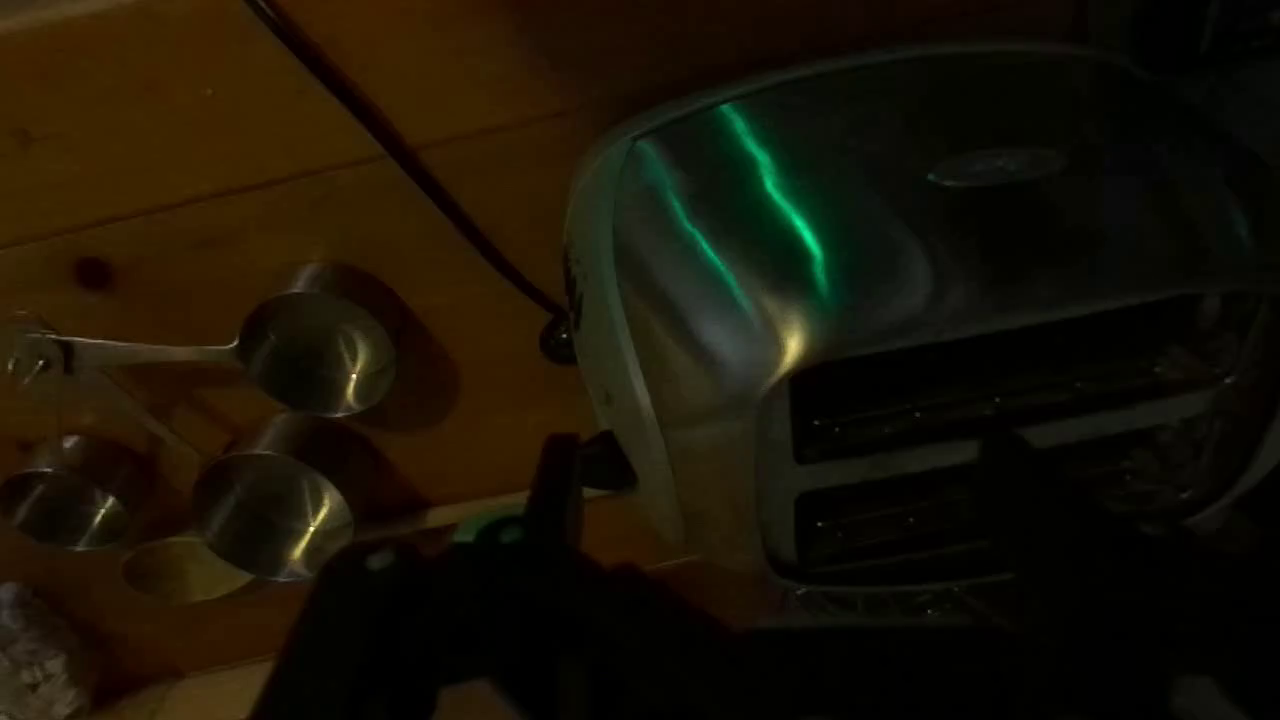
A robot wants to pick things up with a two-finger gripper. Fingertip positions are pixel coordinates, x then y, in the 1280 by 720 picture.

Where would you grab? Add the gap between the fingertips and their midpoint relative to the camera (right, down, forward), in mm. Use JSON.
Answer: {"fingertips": [[237, 292], [414, 368]], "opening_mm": 90, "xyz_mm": [-158, -16, 370]}

